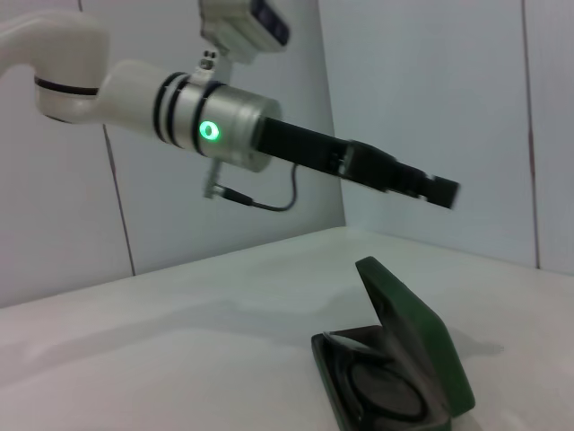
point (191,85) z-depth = 40.5 cm
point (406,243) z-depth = 82.0 cm
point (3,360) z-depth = 58.9 cm
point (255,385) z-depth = 46.8 cm
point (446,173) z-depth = 72.6 cm
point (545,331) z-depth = 48.5 cm
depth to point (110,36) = 75.6 cm
